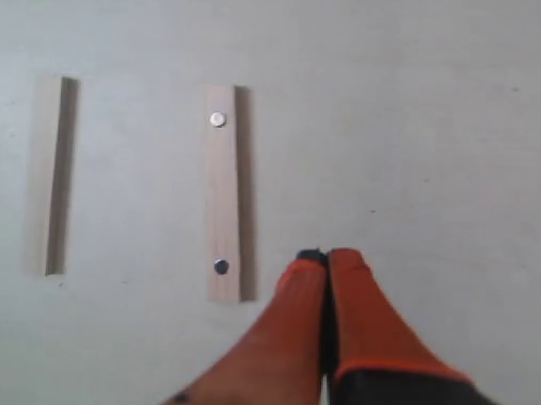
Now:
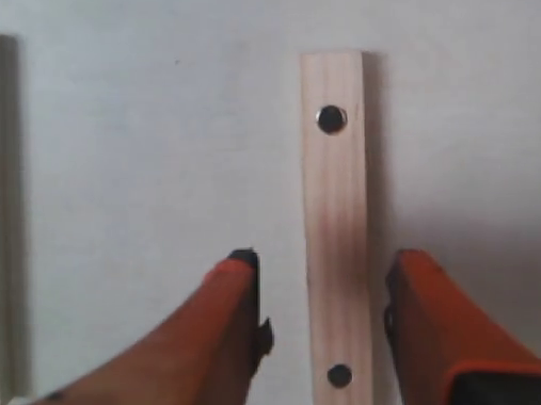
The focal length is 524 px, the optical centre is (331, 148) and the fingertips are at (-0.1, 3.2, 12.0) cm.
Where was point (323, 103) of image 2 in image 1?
[213, 112]
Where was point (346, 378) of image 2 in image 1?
[225, 269]
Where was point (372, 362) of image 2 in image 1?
[240, 264]
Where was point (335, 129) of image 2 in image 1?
[219, 126]
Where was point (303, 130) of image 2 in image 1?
[203, 126]
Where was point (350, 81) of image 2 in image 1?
[227, 100]
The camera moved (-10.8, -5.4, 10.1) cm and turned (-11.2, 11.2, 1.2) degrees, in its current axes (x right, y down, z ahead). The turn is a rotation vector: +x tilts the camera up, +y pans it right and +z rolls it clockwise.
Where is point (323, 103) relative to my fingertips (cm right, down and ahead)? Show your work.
Match in image 1: (213, 112)
Lens distortion: small
With the camera's turn undone = (213, 112) rotated by (11.2, -11.2, -1.2) degrees = (90, 4)
Shift in x = 90 - 323 = -233 px
Pixels from centre = 90 - 331 = -241 px
Depth = (focal length × move right - pixels from centre × move ahead) / shift = (524 × (-10.8) - (-241) × 10.1) / (-233) = (-5659.2 - (-2434.1)) / (-233) = -3225.1 / (-233) = 13.8 cm
Right of the camera = (x - centre x) × depth / focal length = (323 - 331) × 13.8 / 524 = -0.2 cm
Down from the camera = (y - centre y) × depth / focal length = (103 - 148) × 13.8 / 524 = -1.2 cm
From the fingertips = (right, down, depth) - fingertips = (-0.2, -1.2, 13.8) - (-0.1, 3.2, 12.0) = (-0.1, -4.4, 1.8) cm
Between the fingers? no
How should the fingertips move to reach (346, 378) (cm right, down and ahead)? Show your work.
Match in image 1: (225, 269)
Lens distortion: small
With the camera's turn undone = (225, 269) rotated by (11.2, -11.2, -1.2) degrees = (118, 172)
Shift in x = 118 - 346 = -228 px
Pixels from centre = 118 - 331 = -213 px
Depth = (focal length × move right - pixels from centre × move ahead) / shift = (524 × (-10.8) - (-213) × 10.1) / (-228) = (-5659.2 - (-2151.3)) / (-228) = -3507.9 / (-228) = 15.4 cm
Right of the camera = (x - centre x) × depth / focal length = (346 - 331) × 15.4 / 524 = 0.4 cm
Down from the camera = (y - centre y) × depth / focal length = (378 - 148) × 15.4 / 524 = 6.8 cm
From the fingertips = (right, down, depth) - fingertips = (0.4, 6.8, 15.4) - (-0.1, 3.2, 12.0) = (0.5, 3.6, 3.4) cm
Between the fingers? no
